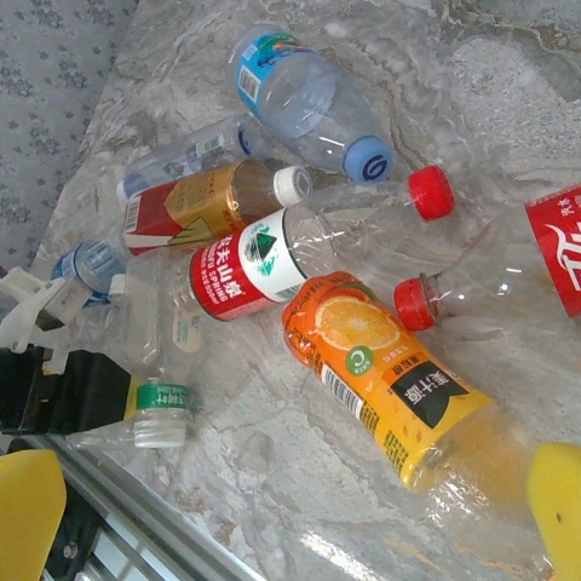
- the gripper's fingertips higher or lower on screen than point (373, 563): Higher.
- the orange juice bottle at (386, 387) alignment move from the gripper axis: Right: 4.8 cm / down: 7.6 cm.
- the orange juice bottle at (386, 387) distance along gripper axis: 12.7 cm.
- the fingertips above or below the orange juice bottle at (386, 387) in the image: Below.
